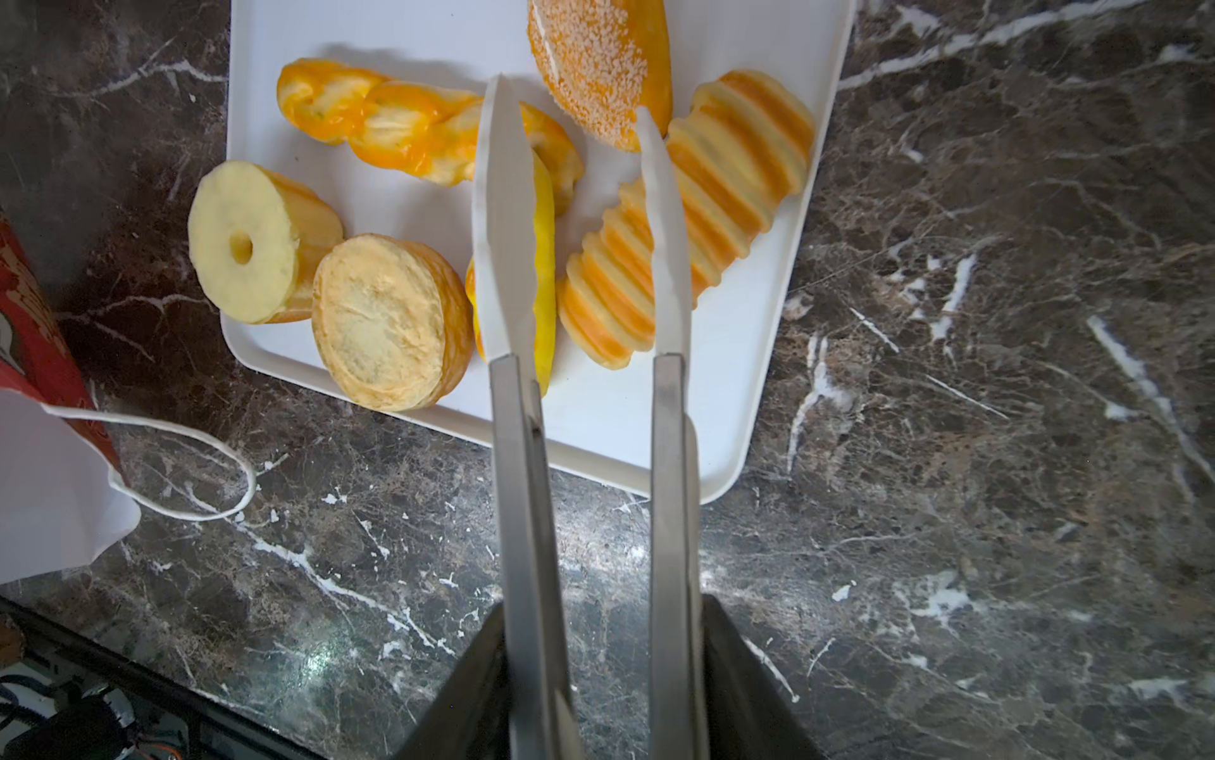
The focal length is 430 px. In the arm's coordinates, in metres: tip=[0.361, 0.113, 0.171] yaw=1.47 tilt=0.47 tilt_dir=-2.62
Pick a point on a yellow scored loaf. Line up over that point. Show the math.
Yellow scored loaf: pixel (740, 146)
Going straight down, the gripper lands at: (602, 619)
Offset right in the picture ≈ 0.030 m
Offset up in the picture ≈ 0.135 m
Picture right, in the arm's axes = (cos(yaw), sin(yaw)) = (cos(1.47), sin(1.47)) = (0.101, 0.995)
Picture up, in the arm's axes = (-sin(yaw), cos(yaw)) = (-0.995, 0.101)
Move = offset right × picture right + offset up × picture up = 0.030 × (0.101, 0.995) + 0.135 × (-0.995, 0.101) = (-0.131, 0.043) m
New position = tip + move = (0.361, 0.113) + (-0.131, 0.043) = (0.230, 0.156) m
Length of the move = √((-0.131)² + 0.043²) = 0.138 m
Lined up to begin with (within 0.02 m)? 0.138 ≥ 0.02, so no
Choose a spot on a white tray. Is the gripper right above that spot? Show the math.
White tray: pixel (449, 43)
Going straight down, the gripper lands at: (602, 619)
Offset right in the picture ≈ -0.139 m
Offset up in the picture ≈ 0.222 m
Picture right, in the arm's axes = (cos(yaw), sin(yaw)) = (cos(1.47), sin(1.47)) = (0.101, 0.995)
Picture up, in the arm's axes = (-sin(yaw), cos(yaw)) = (-0.995, 0.101)
Move = offset right × picture right + offset up × picture up = -0.139 × (0.101, 0.995) + 0.222 × (-0.995, 0.101) = (-0.235, -0.116) m
New position = tip + move = (0.361, 0.113) + (-0.235, -0.116) = (0.126, -0.003) m
Length of the move = √((-0.235)² + (-0.116)²) = 0.262 m
Lined up (within 0.02 m)? 0.262 ≥ 0.02, so no
